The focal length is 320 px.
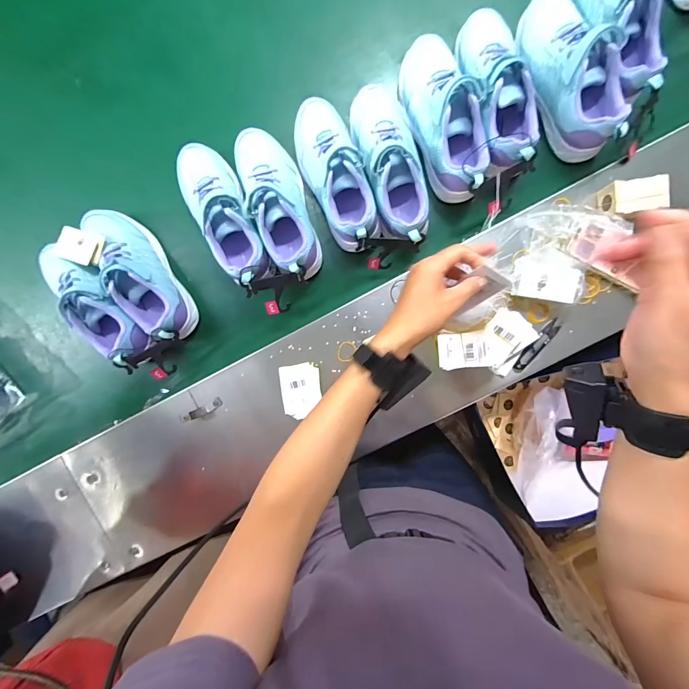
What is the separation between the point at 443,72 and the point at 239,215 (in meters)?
0.367

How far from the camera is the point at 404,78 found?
19.84 inches

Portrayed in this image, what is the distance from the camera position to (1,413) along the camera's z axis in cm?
57.4

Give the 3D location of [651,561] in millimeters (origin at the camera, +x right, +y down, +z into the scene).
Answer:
(243, 172, 257)

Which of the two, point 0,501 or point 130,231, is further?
point 0,501

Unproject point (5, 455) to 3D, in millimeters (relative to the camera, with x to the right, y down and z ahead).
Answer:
(-632, 207, 606)

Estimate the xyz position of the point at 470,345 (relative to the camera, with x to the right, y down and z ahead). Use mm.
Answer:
(181, 1, 465)

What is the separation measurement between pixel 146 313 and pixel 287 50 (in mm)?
539

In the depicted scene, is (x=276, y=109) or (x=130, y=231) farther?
(x=276, y=109)

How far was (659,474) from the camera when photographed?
253mm

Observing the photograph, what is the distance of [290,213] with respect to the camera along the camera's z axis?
48.0cm

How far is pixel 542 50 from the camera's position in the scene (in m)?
0.481

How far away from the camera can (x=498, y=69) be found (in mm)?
440

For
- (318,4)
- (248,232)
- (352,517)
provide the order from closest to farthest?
1. (352,517)
2. (248,232)
3. (318,4)

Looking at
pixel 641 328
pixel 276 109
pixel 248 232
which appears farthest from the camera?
pixel 276 109

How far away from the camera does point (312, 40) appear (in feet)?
1.905

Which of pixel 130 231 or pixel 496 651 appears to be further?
pixel 130 231

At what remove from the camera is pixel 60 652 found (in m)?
0.436

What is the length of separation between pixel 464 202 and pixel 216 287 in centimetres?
43.5

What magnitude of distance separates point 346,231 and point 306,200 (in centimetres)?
12.4

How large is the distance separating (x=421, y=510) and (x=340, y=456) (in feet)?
0.518

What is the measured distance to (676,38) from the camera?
544 mm

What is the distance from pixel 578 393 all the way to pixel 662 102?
2.335 feet
